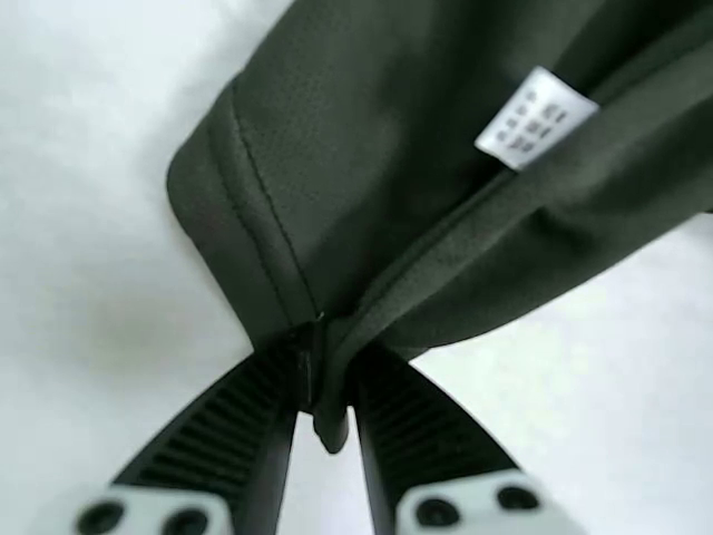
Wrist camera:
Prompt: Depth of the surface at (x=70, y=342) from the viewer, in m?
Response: 0.130 m.

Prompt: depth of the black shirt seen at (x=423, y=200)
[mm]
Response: 109 mm.

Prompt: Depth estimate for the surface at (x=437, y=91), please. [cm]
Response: 9.8 cm.

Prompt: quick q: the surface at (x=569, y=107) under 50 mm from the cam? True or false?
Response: False.

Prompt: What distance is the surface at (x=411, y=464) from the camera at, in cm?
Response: 8.6 cm.

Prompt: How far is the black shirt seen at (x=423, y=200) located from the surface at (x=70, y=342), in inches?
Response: 3.8 in.

